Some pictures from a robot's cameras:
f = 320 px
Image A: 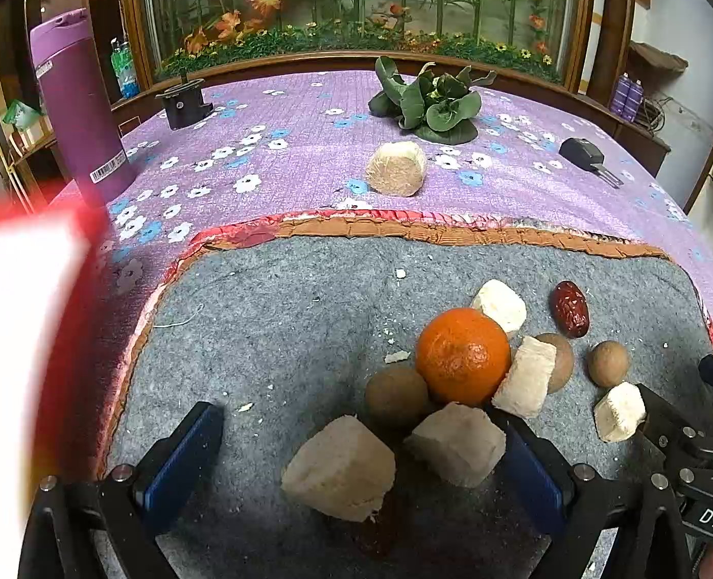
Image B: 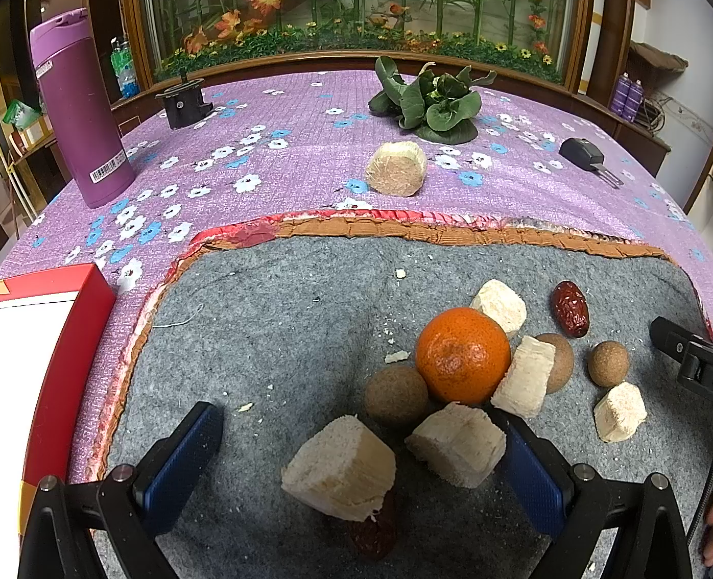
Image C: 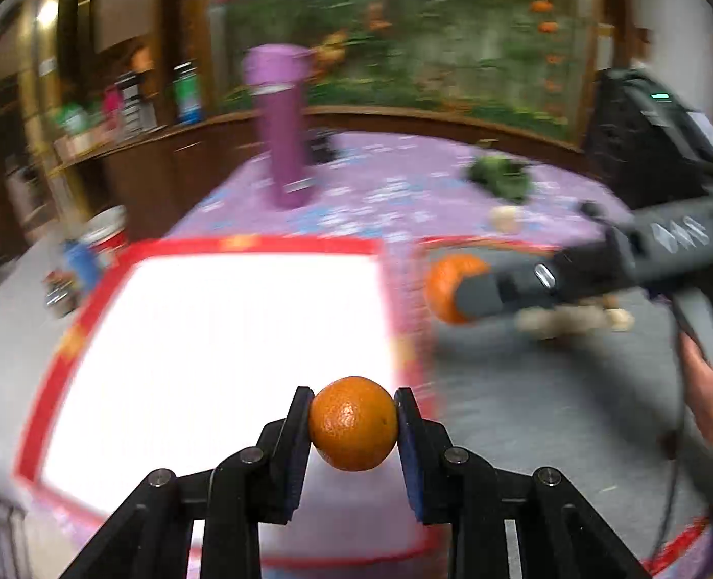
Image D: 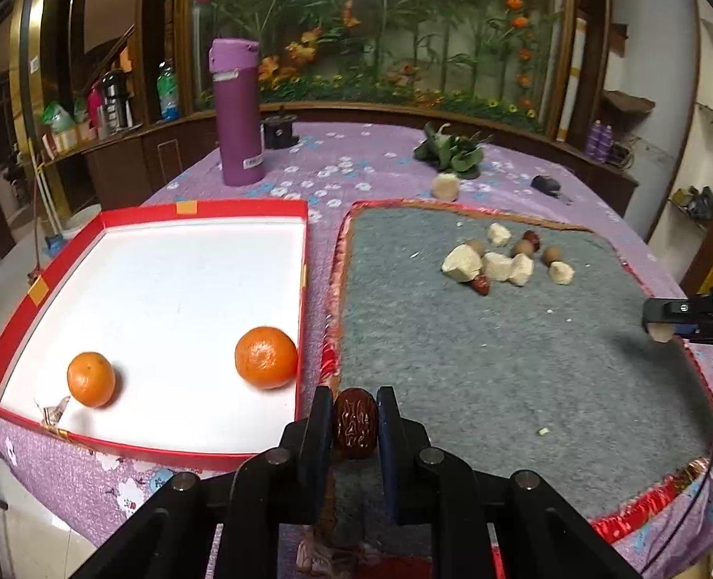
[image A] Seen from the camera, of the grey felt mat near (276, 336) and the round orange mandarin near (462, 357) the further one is the grey felt mat.
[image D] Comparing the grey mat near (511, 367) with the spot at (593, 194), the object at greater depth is the spot at (593, 194).
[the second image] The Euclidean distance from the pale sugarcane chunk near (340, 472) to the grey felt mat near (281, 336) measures 7.1 centimeters.
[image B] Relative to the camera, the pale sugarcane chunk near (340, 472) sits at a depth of 6.8 centimeters.
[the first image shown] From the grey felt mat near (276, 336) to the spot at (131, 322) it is 8.8 centimeters.
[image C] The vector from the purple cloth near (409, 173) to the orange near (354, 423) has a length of 51.1 centimeters.
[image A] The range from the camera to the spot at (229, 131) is 31.6 centimeters.
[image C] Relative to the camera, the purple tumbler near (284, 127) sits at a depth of 34.7 centimeters.
